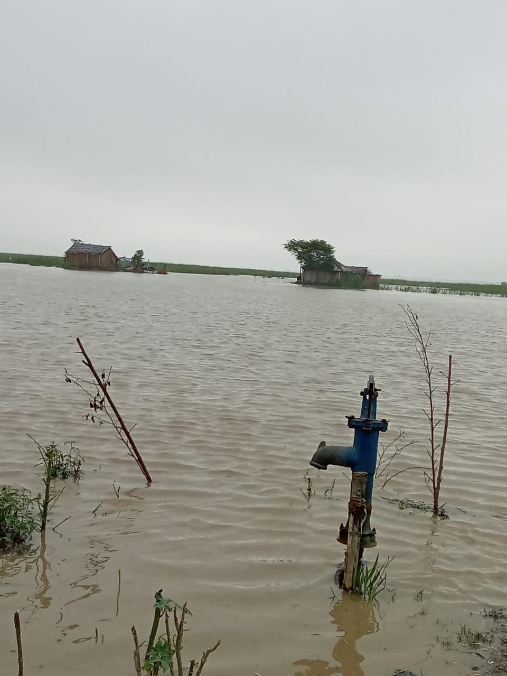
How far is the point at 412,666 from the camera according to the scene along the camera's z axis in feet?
8.81

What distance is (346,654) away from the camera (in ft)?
9.09

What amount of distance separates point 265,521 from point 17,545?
1.71 metres

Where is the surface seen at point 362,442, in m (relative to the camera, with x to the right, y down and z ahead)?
(0.60, 0.58, 3.11)

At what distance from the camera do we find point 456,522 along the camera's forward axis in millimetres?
4367

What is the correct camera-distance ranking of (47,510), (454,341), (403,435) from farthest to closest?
(454,341)
(403,435)
(47,510)

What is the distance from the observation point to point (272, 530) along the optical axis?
4.07 m

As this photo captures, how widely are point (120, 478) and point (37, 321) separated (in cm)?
1106

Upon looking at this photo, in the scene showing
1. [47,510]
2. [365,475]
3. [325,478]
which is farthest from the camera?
[325,478]

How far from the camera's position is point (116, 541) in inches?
147

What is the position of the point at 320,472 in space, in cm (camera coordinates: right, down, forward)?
(63, 127, 531)

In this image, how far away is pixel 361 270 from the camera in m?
65.4

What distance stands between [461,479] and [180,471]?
263 cm

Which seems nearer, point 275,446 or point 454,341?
point 275,446

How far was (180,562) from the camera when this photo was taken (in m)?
3.54

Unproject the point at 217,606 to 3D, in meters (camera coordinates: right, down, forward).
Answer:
(-0.20, 1.47, 3.10)

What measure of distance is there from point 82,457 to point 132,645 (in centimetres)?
260

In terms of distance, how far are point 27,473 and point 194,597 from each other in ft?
7.35

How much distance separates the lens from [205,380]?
29.0ft

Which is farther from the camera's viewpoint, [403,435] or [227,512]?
[403,435]

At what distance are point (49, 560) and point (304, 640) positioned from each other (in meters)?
1.60

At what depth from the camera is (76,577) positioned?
3246 millimetres
